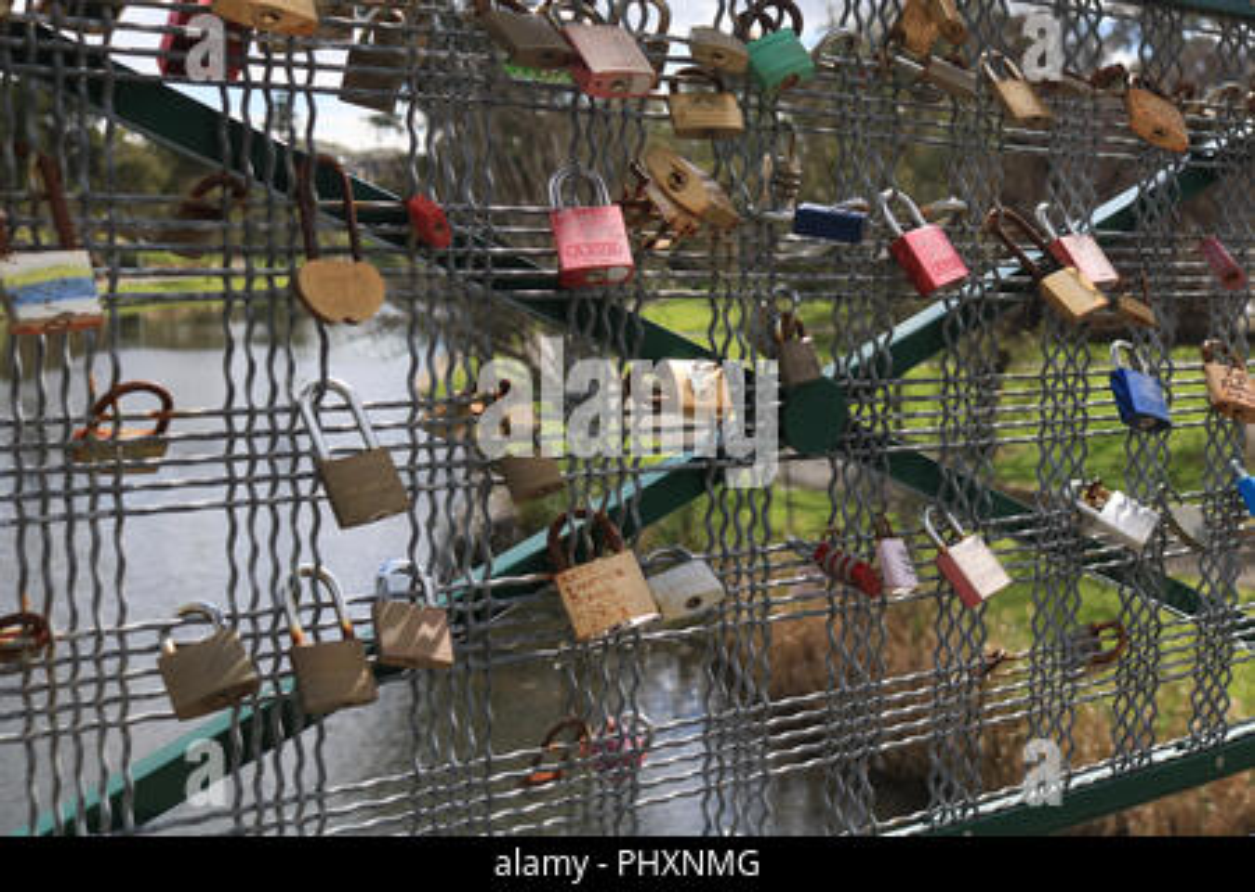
Operator: Verify: the large padlock at (333, 274) has smaller depth from the camera than the blue padlock at (1136, 391). Format: JSON
Robot: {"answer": true}
Operator: Work out how far point (584, 238) is from the red padlock at (589, 235). (in metres) Format: JSON
Robot: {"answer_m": 0.003}
Operator: Find the distance between the red padlock at (589, 235) and the camera. (in metres) Format: JSON
Robot: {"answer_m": 0.855}
Operator: Tell me the distance from the viewpoint to the small padlock at (327, 659). (in metres) Format: JSON
Robot: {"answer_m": 0.792}
Operator: Estimate the distance between the camera and point (372, 51). (in metres) Format: JSON
Robot: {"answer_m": 0.828}
Operator: Please tell me the depth of point (584, 238) as seen from the camera. (in metres) Format: JSON
Robot: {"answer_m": 0.854}
Operator: Which is closer to where the photo was taken from, point (715, 433) or point (202, 210)? Format: JSON
Robot: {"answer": "point (202, 210)"}
Operator: distance between the blue padlock at (1136, 391) and the small padlock at (327, 659), in metres? Format: JSON
Robot: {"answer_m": 0.537}
